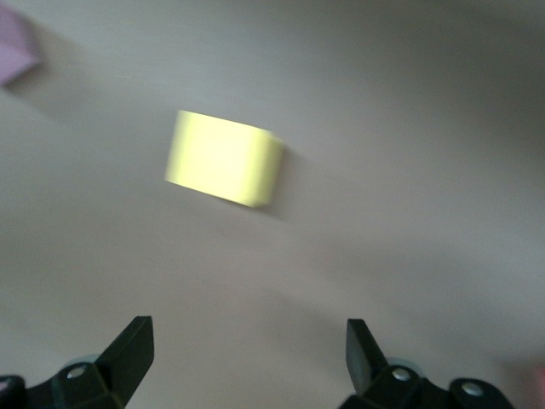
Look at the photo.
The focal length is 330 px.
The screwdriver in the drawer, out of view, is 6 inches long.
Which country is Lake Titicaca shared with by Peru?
Peru shares Lake Titicaca with Bolivia.
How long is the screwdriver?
6 inches
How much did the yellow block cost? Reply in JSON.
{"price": null, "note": "can't tell from the photo"}
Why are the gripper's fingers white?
The gripper's fingers are actually black, not white.
how far away is the surface at [385, 302] from the yellow cube at [226, 158]
I need it in mm. Format: JSON
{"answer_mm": 193}
depth of the surface at [145, 30]
I need it in mm. Format: JSON
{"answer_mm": 331}
which one closer to camera, the yellow cube at [226, 158] or the surface at [385, 302]? Format: JSON
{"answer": "yellow cube at [226, 158]"}
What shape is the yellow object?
Roughly a cube
